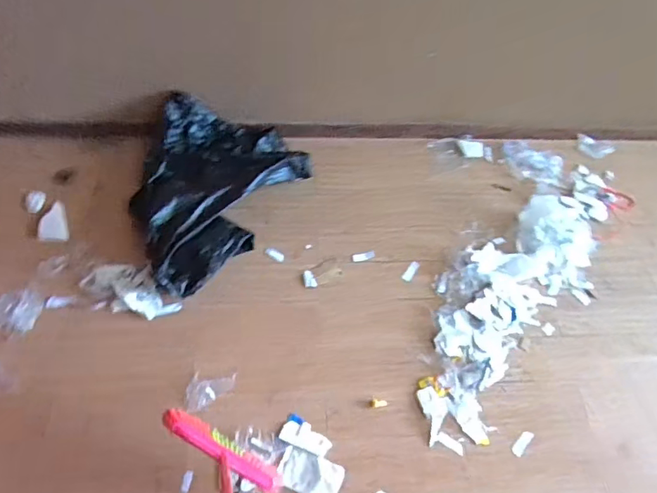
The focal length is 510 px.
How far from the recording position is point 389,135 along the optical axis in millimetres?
2010

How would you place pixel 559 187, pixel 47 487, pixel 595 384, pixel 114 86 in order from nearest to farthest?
pixel 47 487
pixel 595 384
pixel 559 187
pixel 114 86

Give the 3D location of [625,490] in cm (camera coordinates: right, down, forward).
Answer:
(83.8, 69.0, 143.3)

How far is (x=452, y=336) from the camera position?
1531 millimetres

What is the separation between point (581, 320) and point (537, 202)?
40.0 cm

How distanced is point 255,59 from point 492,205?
120.8 centimetres

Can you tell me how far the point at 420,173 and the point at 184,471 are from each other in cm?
127.9

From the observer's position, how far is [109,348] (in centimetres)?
147.9

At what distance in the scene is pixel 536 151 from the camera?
6.107ft

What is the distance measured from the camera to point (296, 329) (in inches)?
61.05

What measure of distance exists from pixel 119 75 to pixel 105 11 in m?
0.244

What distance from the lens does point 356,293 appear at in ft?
5.300

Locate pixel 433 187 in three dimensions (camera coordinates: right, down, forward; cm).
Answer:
(39.5, -22.3, 190.5)

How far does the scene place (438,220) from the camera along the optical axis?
1.864m

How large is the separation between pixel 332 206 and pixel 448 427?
0.893m

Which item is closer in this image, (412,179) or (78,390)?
(78,390)

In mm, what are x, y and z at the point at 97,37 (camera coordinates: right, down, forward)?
(-927, -839, 2030)

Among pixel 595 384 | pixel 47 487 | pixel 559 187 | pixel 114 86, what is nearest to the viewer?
pixel 47 487

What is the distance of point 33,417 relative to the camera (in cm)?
137.3

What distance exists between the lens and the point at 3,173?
5.651ft

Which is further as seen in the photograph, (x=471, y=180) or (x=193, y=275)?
(x=471, y=180)

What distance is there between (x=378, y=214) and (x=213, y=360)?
83.3cm

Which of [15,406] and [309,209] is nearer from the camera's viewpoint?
[15,406]
